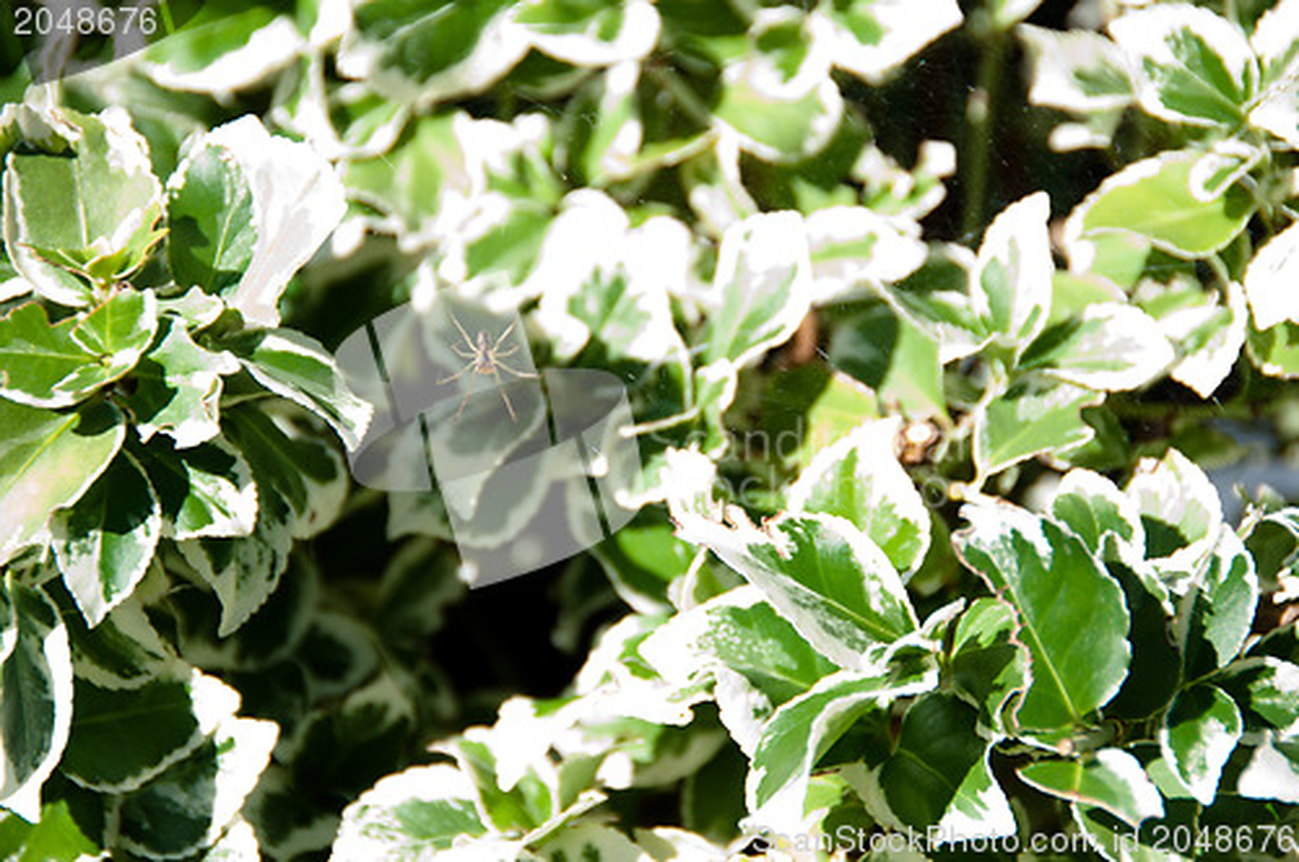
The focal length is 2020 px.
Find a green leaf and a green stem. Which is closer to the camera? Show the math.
Green leaf: at (817, 580), depth: about 35.7 cm
Green stem: at (980, 125), depth: about 41.4 cm
Depths: 35.7 < 41.4
Closer to the camera: green leaf
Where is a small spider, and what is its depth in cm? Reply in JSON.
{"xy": [484, 364], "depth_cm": 40.8}
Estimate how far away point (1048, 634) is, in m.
0.352
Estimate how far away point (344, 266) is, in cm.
41.5
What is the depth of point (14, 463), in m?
0.354
